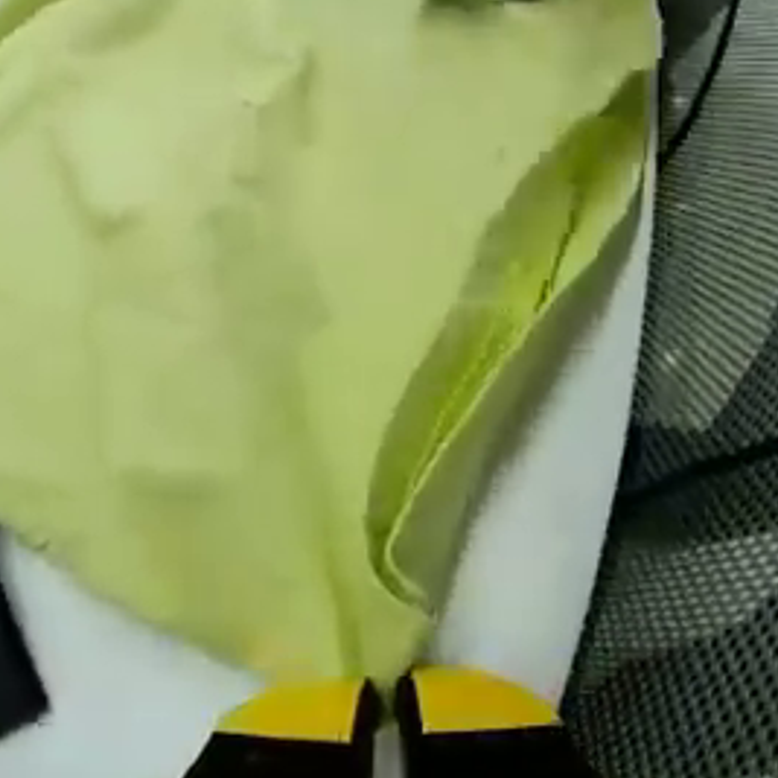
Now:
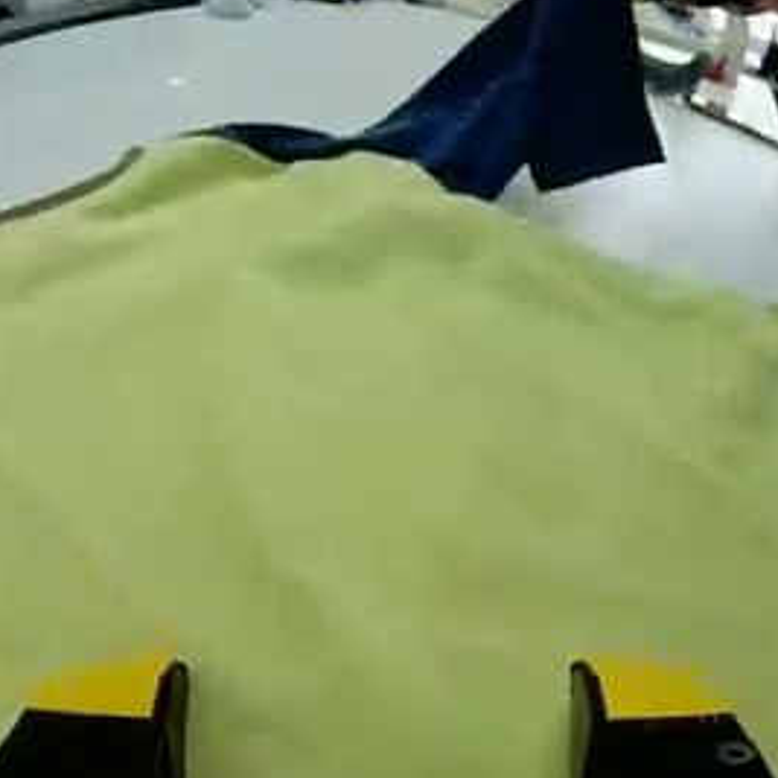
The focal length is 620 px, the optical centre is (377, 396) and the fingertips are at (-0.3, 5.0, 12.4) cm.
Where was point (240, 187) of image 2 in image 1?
[58, 4]
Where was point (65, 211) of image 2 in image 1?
out of view
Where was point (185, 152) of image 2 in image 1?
out of view
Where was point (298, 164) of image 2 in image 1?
out of view
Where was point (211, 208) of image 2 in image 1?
[39, 28]
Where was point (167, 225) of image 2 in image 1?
[10, 53]
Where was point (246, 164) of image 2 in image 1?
out of view
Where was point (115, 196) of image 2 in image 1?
out of view
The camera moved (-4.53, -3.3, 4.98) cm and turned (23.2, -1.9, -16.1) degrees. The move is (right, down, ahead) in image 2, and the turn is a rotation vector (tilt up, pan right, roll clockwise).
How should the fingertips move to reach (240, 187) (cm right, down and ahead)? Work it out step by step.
Match in image 1: (58, 4)
Lens distortion: too large to triangulate
Depth ≈ 28.4 cm
Right of the camera ≈ -6.7 cm
Down from the camera ≈ -10.1 cm
From the fingertips = (right, down, depth) - fingertips = (-6.7, -10.1, 28.4) - (-0.3, 5.0, 12.4) = (-6.4, -15.1, 16.0) cm
Would the fingertips close on that exact spot? no
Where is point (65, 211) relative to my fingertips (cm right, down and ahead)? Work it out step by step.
Match in image 1: out of view, so can't triangulate
Depth ≈ 25.1 cm
Right of the camera ≈ -14.4 cm
Down from the camera ≈ -8.5 cm
From the fingertips = (right, down, depth) - fingertips = (-14.4, -8.5, 25.1) - (-0.3, 5.0, 12.4) = (-14.1, -13.5, 12.7) cm
Would the fingertips close on that exact spot? no
